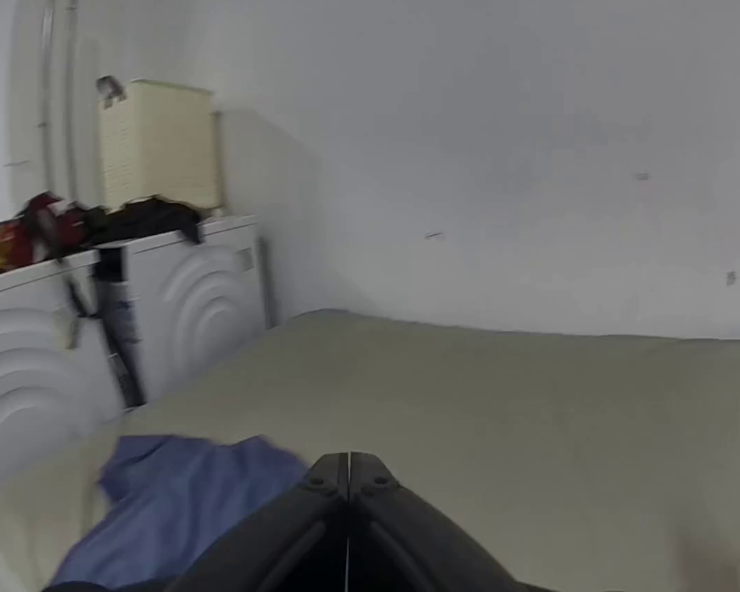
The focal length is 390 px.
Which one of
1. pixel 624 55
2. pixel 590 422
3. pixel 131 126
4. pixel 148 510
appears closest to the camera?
pixel 148 510

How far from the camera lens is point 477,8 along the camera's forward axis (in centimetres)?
96.9

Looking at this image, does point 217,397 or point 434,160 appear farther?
point 434,160

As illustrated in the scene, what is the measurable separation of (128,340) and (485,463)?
84.3 centimetres

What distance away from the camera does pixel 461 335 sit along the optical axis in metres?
1.062

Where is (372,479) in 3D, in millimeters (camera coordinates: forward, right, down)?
(94, 1, 47)

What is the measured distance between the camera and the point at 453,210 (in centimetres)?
117.4

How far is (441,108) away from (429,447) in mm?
963

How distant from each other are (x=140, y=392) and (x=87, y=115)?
1329 millimetres

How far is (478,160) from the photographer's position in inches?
43.61

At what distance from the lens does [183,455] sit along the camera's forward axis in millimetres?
563

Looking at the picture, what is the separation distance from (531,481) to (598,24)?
1.207m

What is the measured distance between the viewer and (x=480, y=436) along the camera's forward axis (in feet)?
2.049

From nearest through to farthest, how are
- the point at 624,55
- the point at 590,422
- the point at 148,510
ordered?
the point at 148,510
the point at 590,422
the point at 624,55

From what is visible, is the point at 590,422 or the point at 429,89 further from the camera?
the point at 429,89

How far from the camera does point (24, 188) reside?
1.124m

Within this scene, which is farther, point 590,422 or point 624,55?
point 624,55

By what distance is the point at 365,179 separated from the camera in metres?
1.247

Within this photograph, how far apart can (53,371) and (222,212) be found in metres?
0.909

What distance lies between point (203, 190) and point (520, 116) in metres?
1.085

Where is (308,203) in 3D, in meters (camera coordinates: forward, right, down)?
(1.341, -0.212, -0.322)

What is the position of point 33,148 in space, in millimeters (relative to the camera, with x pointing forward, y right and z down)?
(1129, -1355, -600)

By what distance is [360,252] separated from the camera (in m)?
1.319
